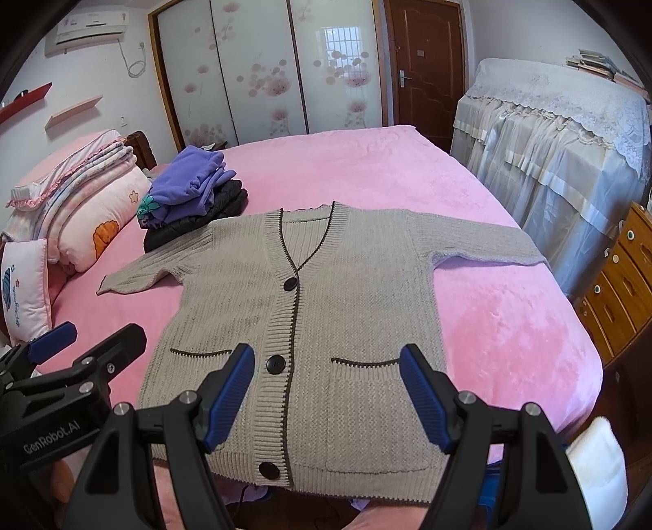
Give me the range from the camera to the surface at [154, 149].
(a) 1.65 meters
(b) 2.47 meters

(a) 1.65 meters

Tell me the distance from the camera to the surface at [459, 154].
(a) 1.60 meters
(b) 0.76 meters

(a) 1.60 meters

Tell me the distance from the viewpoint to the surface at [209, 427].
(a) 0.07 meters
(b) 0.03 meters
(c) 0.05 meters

(a) 0.07 meters

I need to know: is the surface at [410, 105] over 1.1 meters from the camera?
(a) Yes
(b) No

(a) Yes

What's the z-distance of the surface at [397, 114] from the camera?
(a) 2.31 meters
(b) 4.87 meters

(a) 2.31 meters

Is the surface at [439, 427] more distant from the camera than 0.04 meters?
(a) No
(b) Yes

(b) Yes

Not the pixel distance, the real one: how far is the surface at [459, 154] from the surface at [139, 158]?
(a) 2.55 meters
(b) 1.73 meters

(a) 2.55 meters

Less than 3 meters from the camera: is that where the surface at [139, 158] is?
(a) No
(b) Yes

(b) Yes

